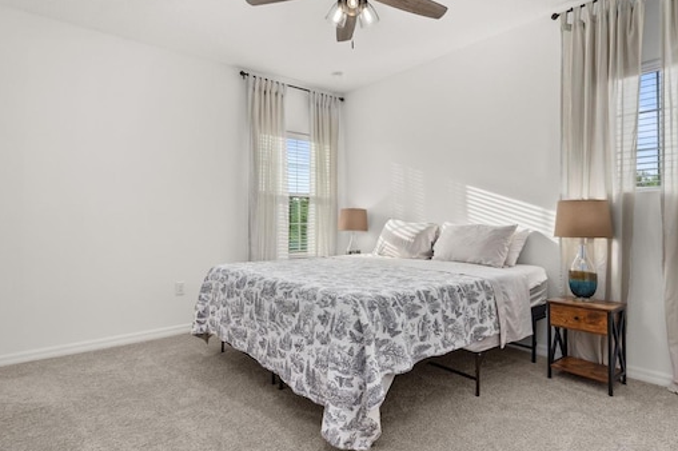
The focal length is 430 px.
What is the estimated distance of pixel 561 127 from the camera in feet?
10.8

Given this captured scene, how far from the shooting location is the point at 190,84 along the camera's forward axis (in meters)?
4.39

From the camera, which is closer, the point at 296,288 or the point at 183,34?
the point at 296,288

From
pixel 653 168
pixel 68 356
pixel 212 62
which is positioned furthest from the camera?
pixel 212 62

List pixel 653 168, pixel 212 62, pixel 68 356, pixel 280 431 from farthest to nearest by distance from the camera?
pixel 212 62 → pixel 68 356 → pixel 653 168 → pixel 280 431

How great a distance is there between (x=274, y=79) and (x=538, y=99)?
2870mm

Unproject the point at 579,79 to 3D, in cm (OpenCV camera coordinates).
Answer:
(179, -108, 311)

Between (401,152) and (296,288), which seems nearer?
(296,288)

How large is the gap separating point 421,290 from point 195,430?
4.59ft

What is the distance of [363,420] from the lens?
6.59 ft

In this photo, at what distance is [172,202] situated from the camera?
14.1 feet

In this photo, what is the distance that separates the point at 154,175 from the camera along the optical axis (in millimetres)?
4181

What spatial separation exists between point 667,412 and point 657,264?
0.95 meters

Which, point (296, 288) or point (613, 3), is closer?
point (296, 288)

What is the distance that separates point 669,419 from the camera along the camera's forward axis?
2277mm

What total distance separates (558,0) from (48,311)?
4685mm

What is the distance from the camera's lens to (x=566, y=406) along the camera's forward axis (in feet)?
8.11

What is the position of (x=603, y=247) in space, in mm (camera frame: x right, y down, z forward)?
(1853, 153, 2940)

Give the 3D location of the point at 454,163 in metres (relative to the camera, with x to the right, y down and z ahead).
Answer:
(1.14, -0.61, 4.19)

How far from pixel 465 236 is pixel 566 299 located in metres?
0.97

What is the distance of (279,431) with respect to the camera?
225 centimetres

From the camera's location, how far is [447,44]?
4025mm

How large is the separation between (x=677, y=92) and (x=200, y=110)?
4002 mm
